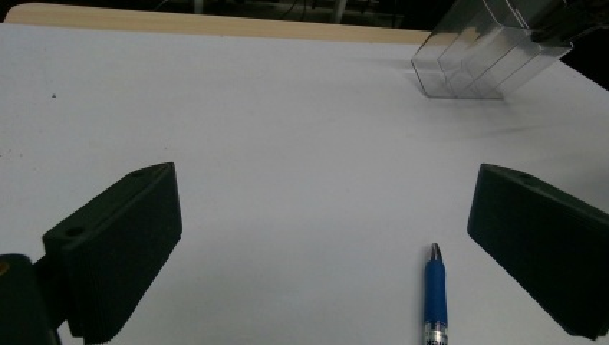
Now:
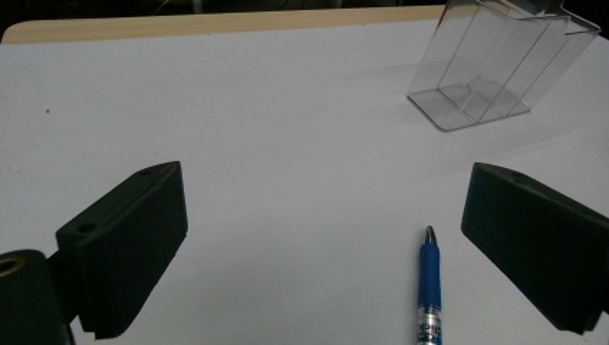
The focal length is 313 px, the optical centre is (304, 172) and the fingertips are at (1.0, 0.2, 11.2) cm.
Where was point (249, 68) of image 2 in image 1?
[259, 73]
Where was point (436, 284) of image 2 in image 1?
[442, 300]
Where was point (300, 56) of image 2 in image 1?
[310, 67]
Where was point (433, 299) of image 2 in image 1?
[439, 315]
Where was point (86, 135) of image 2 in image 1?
[94, 125]
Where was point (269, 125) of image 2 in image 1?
[278, 131]
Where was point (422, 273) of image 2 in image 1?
[428, 290]
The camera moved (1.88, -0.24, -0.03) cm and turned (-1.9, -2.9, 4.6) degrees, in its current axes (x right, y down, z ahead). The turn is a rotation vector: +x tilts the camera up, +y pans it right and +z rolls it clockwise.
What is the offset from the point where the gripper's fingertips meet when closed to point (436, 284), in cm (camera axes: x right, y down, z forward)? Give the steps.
Same point in image 1: (442, 300)
Lens distortion: small
Corrected for the turn = (442, 300) rotated by (1.9, 2.9, -4.6) degrees = (469, 279)
Disparity in x = 469 - 436 = 33 px
Pixels from centre = 469 - 304 = 165 px
Depth = (focal length * move right - pixels from centre * move ahead) / disparity = (313 * 1.88 - 165 * (-0.03)) / 33 = (588.44 - (-4.95)) / 33 = 593.39 / 33 = 18.0 cm
Right of the camera = (x - centre x) * depth / focal length = (436 - 304) * 18.0 / 313 = 7.6 cm
Down from the camera = (y - centre y) * depth / focal length = (284 - 172) * 18.0 / 313 = 6.4 cm
Offset = (right, down, depth) - fingertips = (7.6, 6.4, 18.0) - (1.0, 0.2, 11.2) = (6.6, 6.2, 6.8) cm
Would the fingertips close on that exact spot? no
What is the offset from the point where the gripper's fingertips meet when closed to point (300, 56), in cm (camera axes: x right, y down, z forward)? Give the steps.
Same point in image 1: (310, 67)
Lens distortion: small
Corrected for the turn = (310, 67) rotated by (1.9, 2.9, -4.6) degrees = (317, 54)
Disparity in x = 317 - 300 = 17 px
Pixels from centre = 317 - 304 = 13 px
Depth = (focal length * move right - pixels from centre * move ahead) / disparity = (313 * 1.88 - 13 * (-0.03)) / 17 = (588.44 - (-0.39)) / 17 = 588.83 / 17 = 34.6 cm
Right of the camera = (x - centre x) * depth / focal length = (300 - 304) * 34.6 / 313 = -0.4 cm
Down from the camera = (y - centre y) * depth / focal length = (56 - 172) * 34.6 / 313 = -12.8 cm
Offset = (right, down, depth) - fingertips = (-0.4, -12.8, 34.6) - (1.0, 0.2, 11.2) = (-1.4, -13.0, 23.4) cm
Would the fingertips close on that exact spot? no
